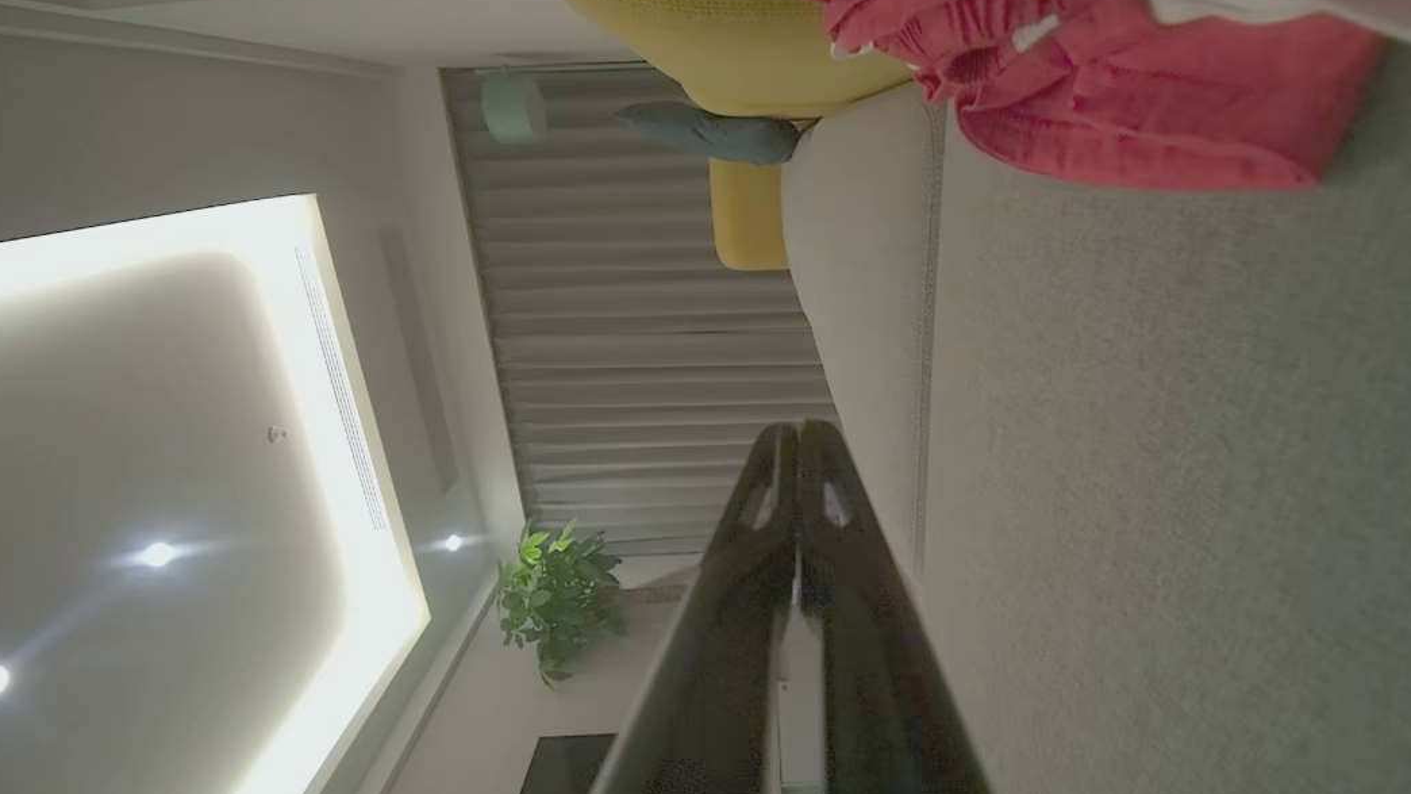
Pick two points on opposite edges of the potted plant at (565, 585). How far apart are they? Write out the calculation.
True span ≈ 69.8 cm
Opposite edges: (505, 637), (605, 552)
Span in pixels = sqrt((605 - 505)^2 + (637 - 552)^2) = 131 px
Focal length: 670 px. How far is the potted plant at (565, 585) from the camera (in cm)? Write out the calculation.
Distance from the camera = focal length * true span / span in pixels = 670 * 69.8 / 131 = 357.0 cm
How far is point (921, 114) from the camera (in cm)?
61.9
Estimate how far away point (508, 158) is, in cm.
367.0
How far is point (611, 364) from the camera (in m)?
4.076
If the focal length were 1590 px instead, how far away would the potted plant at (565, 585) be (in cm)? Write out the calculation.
Distance from the camera = focal length * true span / span in pixels = 1590 * 69.8 / 131 = 847.2 cm
